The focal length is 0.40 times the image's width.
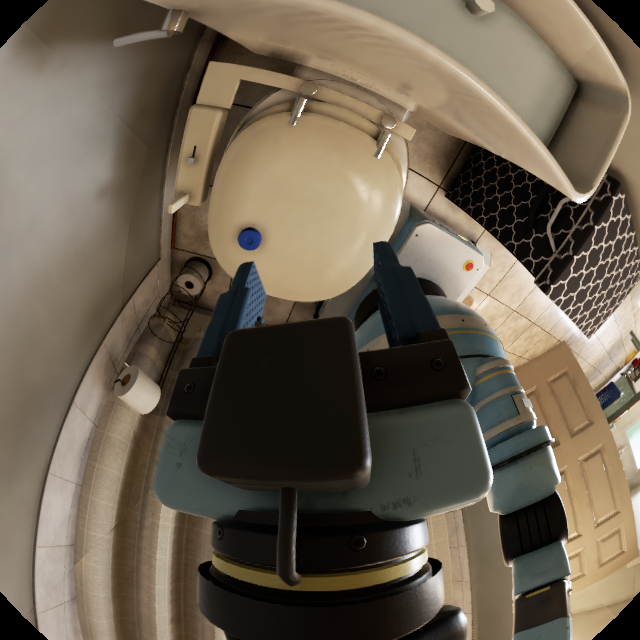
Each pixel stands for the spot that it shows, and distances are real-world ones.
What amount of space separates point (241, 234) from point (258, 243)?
37mm

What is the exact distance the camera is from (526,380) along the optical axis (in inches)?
61.11

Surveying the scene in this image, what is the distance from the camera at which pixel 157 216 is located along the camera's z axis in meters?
0.696

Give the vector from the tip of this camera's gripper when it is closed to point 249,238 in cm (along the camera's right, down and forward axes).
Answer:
(-13.0, -12.2, 29.1)

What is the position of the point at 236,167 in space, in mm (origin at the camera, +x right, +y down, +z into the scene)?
(-143, -261, 362)

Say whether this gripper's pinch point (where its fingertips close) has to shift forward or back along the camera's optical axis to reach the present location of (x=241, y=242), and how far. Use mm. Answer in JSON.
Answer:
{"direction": "forward", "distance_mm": 294}

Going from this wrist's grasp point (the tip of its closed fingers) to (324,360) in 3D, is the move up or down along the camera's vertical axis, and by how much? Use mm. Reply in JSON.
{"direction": "down", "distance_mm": 39}

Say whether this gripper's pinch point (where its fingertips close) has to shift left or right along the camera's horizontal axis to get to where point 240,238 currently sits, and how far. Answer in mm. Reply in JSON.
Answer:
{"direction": "left", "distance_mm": 147}

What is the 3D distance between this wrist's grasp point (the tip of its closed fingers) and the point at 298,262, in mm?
361

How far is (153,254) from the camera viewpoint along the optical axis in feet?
2.526

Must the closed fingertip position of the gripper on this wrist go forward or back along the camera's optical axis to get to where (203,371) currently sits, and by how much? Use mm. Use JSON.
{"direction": "back", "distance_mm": 76}

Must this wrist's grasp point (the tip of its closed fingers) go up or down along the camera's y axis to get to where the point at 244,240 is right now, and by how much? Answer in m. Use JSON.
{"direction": "up", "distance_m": 0.118}

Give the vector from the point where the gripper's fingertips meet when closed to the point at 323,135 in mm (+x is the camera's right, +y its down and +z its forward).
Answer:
(8, -265, 176)

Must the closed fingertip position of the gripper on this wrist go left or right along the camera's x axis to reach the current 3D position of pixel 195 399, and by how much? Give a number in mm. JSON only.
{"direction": "left", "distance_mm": 37}

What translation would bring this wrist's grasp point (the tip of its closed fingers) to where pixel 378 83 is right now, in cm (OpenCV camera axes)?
(8.2, -28.8, 7.4)

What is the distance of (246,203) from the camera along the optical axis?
1.344 ft

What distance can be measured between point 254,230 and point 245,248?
0.135 ft

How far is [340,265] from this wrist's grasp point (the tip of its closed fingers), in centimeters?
36.8

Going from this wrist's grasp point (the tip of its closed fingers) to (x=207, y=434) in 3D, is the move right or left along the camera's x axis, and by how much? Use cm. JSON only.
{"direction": "left", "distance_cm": 1.8}
